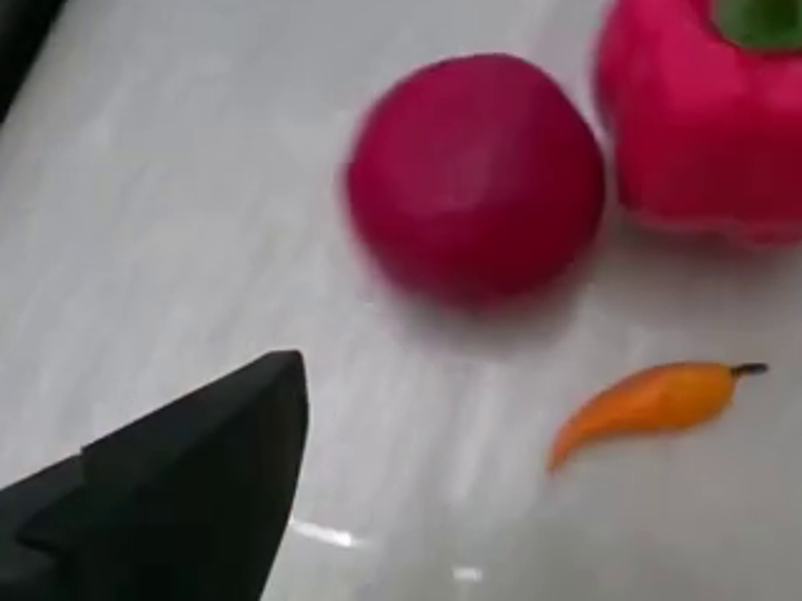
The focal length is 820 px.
Is the round tomato small enough across to fit a 100 millimeters opening? Answer: yes
Need the closer of the lumpy bell pepper seen at (x=760, y=48) and the small orange chili pepper seen at (x=647, y=404) to the camera. Answer: the lumpy bell pepper
